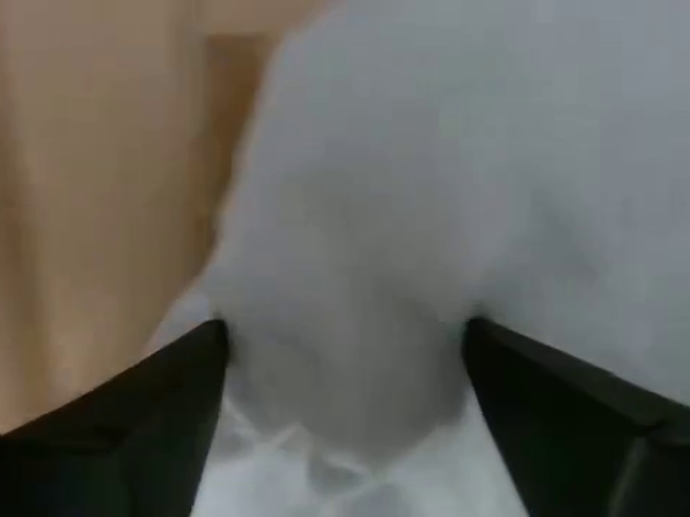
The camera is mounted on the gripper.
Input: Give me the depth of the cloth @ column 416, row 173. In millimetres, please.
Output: I'd estimate 104 millimetres.
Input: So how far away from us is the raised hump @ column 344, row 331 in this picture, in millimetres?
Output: Looks like 110 millimetres.
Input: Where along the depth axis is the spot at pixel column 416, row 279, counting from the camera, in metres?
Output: Roughly 0.108 metres.
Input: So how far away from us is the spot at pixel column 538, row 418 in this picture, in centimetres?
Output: Its depth is about 8.1 centimetres.
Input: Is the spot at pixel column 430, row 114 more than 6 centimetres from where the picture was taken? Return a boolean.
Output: True
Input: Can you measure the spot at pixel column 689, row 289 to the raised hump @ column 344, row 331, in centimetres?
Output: It comes to 7.7 centimetres.
